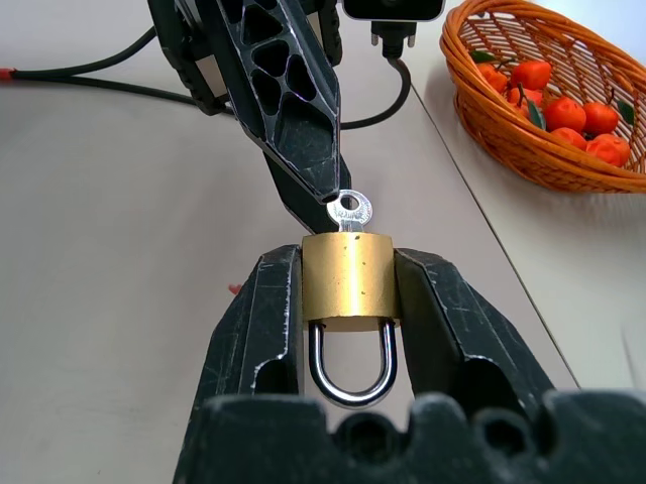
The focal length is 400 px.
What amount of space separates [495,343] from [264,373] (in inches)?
1.47

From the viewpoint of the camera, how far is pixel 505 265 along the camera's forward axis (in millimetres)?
306

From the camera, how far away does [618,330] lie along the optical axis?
0.998ft

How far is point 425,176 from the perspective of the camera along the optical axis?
1.102ft

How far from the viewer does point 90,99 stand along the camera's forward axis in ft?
0.86

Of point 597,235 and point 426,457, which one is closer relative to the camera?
point 426,457

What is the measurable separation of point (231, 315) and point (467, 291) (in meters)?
0.04

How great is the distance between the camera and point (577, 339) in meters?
0.29

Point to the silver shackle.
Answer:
(350, 362)

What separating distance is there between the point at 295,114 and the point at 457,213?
251 mm

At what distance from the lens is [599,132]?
40.9cm

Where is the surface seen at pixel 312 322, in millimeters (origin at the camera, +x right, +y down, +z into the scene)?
(-2, 19, 93)

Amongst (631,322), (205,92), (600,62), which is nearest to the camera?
(205,92)

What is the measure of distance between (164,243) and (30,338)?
7.6 centimetres

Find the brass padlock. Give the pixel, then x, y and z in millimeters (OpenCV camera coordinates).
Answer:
(348,280), at (7, 9, 92)

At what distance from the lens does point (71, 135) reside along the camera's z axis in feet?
0.80

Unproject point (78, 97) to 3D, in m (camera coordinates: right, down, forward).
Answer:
(-0.159, -0.095, 0.261)

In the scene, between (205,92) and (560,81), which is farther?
(560,81)

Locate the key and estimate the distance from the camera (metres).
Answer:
(350, 211), 0.110 metres

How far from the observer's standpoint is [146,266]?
21.3 centimetres
